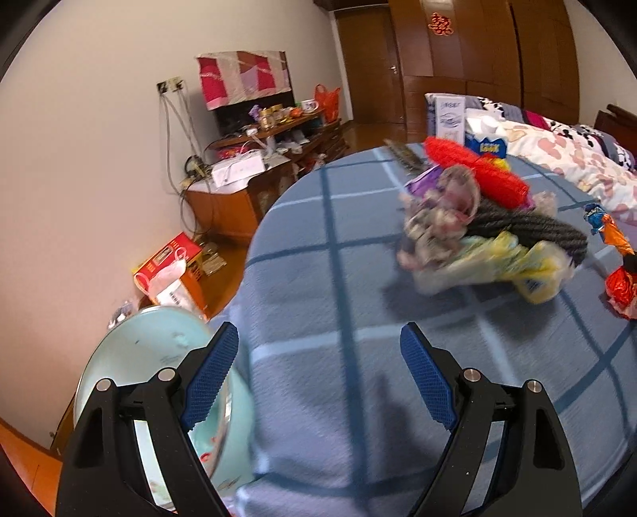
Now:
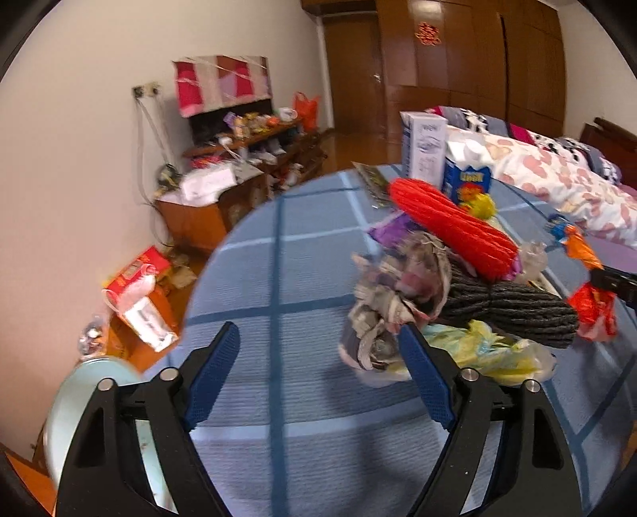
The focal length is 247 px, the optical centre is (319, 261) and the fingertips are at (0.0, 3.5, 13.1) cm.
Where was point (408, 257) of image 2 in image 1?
[445, 186]
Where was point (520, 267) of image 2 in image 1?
[534, 205]
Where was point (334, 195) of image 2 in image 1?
[370, 165]
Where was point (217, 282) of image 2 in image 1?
[275, 230]
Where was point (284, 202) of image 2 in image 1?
[327, 171]
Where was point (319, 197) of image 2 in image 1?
[357, 167]
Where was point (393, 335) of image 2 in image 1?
[441, 237]
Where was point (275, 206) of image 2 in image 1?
[320, 174]
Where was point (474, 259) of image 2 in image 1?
[495, 194]
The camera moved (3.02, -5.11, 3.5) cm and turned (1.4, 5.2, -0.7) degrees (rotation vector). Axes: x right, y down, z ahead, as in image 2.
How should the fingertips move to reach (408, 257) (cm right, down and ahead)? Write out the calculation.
Same point in image 1: (445, 186)
Lens distortion: too large to triangulate
Estimated depth ≈ 13.7 cm
Right of the camera ≈ 5.2 cm
Down from the camera ≈ -0.2 cm
Offset = (right, down, depth) − fingertips = (5.2, -0.2, 13.7) − (0.0, 3.5, 13.1) = (5.2, -3.7, 0.6) cm
Between the fingers? no
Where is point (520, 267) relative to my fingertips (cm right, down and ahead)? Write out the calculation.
Same point in image 1: (534, 205)
Lens distortion: too large to triangulate
Estimated depth ≈ 14.5 cm
Right of the camera ≈ 15.8 cm
Down from the camera ≈ 0.5 cm
Offset = (right, down, depth) − fingertips = (15.8, 0.5, 14.5) − (0.0, 3.5, 13.1) = (15.8, -3.0, 1.4) cm
Between the fingers? no
